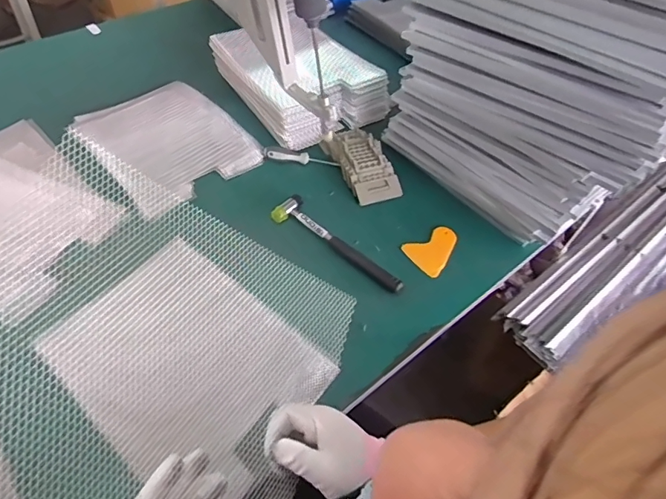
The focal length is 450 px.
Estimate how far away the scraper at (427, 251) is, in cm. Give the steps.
Opposite edges: (415, 265), (451, 229)
Real span ≈ 8.6 cm
Span in the image = sqrt((451 - 415)^2 + (265 - 229)^2) = 51 px
Distance from the camera = focal length * real span / span in the image = 450 * 8.6 / 51 = 75.9 cm
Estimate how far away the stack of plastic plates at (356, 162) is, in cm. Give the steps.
Opposite edges: (341, 131), (387, 200)
Real span ≈ 15.9 cm
Span in the image = sqrt((387 - 341)^2 + (200 - 131)^2) = 83 px
Distance from the camera = focal length * real span / span in the image = 450 * 15.9 / 83 = 86.2 cm
